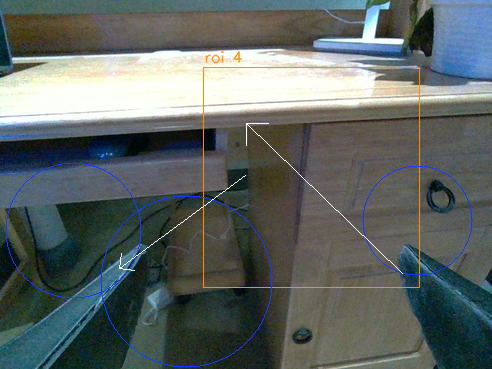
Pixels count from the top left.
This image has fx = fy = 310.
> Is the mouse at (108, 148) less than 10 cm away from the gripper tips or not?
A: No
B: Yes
A
